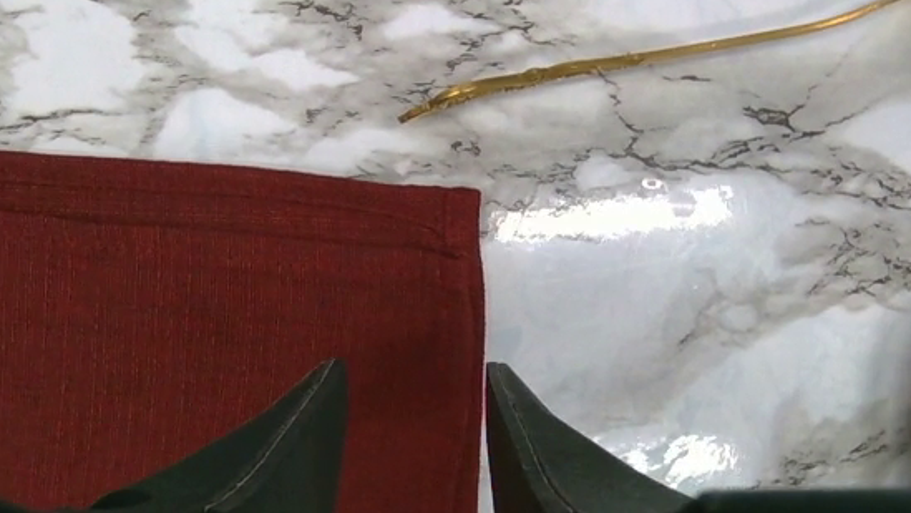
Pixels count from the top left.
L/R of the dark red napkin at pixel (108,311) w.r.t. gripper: left
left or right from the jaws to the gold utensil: right
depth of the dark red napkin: 18.2 cm
